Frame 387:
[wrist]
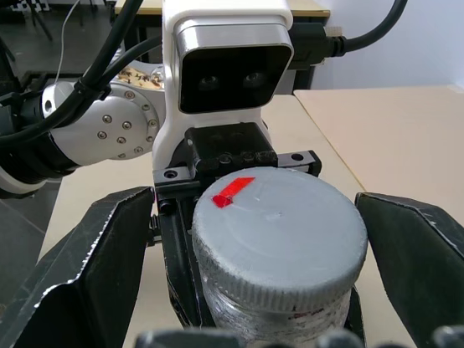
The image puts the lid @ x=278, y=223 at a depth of 86mm.
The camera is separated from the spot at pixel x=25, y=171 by 213mm.
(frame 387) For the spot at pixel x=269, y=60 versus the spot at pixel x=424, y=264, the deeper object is the spot at pixel x=269, y=60.
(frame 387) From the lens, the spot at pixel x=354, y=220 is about 89mm away.
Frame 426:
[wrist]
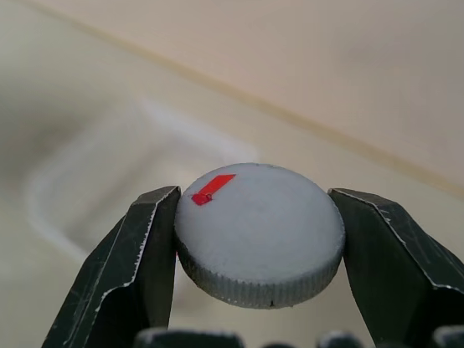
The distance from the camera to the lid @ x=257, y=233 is 84mm.
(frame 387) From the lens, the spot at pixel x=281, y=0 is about 112mm away.
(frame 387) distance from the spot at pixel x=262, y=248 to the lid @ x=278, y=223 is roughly 10mm
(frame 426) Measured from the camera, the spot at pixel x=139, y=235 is 69mm away.
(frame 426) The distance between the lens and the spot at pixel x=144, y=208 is 78mm.
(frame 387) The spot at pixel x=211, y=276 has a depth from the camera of 79mm.
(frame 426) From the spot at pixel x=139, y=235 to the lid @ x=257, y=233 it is 30mm.
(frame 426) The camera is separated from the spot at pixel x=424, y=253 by 64mm.
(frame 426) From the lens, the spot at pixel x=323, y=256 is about 80mm away.
